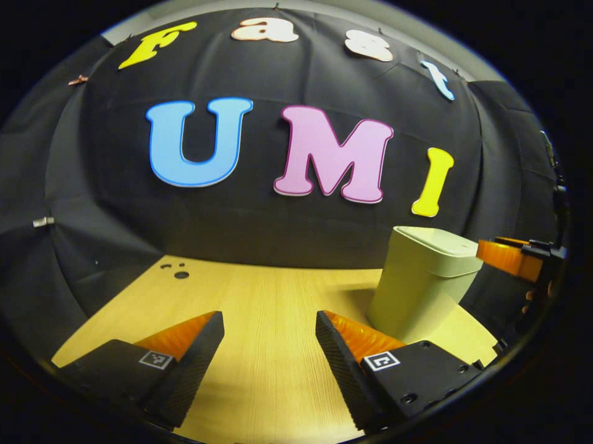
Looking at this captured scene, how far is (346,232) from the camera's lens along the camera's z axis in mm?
689

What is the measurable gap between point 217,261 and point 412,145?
2.856 ft

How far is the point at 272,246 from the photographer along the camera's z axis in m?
0.683

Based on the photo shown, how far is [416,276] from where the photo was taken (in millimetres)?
335

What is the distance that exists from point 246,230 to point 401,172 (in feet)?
1.938

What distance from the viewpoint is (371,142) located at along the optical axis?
0.574 m

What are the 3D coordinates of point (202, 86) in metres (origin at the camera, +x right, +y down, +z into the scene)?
(-0.269, -0.491, 0.427)

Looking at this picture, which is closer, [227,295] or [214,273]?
[227,295]

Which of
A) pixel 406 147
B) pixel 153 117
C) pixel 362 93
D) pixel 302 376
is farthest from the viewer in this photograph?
pixel 406 147

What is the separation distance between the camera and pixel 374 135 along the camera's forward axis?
0.568 meters

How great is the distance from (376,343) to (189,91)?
74.2cm

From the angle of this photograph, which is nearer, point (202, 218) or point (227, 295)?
point (227, 295)

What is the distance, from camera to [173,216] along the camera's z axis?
0.577 metres

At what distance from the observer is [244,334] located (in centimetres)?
39.0

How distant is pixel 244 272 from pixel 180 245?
0.268 m

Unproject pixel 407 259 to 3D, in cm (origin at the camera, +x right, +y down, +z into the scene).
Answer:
(24.2, 8.7, 37.2)

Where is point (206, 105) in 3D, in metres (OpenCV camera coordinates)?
(-0.254, -0.408, 0.457)

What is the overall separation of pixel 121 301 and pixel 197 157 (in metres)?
0.550

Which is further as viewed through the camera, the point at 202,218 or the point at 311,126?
the point at 202,218

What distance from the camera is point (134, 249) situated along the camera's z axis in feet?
1.882

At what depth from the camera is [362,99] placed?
20.66 inches

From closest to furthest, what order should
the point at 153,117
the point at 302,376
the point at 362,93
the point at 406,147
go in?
the point at 302,376
the point at 153,117
the point at 362,93
the point at 406,147

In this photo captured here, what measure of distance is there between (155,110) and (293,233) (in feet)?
2.208
